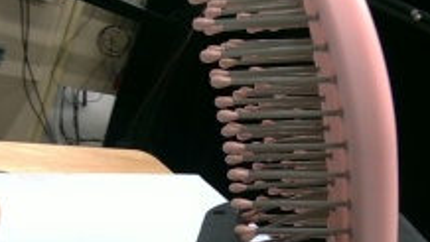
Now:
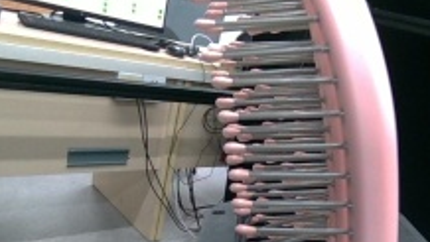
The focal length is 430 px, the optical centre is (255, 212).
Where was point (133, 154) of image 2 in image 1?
[8, 56]
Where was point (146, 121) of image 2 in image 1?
[29, 19]
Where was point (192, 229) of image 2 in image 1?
hidden
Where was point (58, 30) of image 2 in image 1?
out of view
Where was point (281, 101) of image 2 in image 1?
moved
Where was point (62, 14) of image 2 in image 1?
out of view
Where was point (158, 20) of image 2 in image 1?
out of view
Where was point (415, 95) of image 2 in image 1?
hidden
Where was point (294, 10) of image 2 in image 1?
moved
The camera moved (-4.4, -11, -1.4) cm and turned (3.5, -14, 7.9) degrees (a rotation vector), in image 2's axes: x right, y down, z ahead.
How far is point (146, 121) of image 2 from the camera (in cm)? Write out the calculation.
In image 1: (29, 19)
Lens distortion: small
Corrected for the turn = (29, 19) rotated by (-3.5, 14, -7.9) degrees = (134, 88)
Shift in y = 88 − 121 = -33 px
Pixels from centre = 88 − 212 = -124 px
Depth = (focal length × move down − pixels from centre × move ahead) / shift = (430 × (-11) − (-124) × (-1.4)) / (-33) = (-4730 − 173.6) / (-33) = -4903.6 / (-33) = 148.6 cm
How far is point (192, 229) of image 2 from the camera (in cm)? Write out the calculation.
In image 1: hidden, so can't triangulate
Estimated depth ≈ 187.1 cm
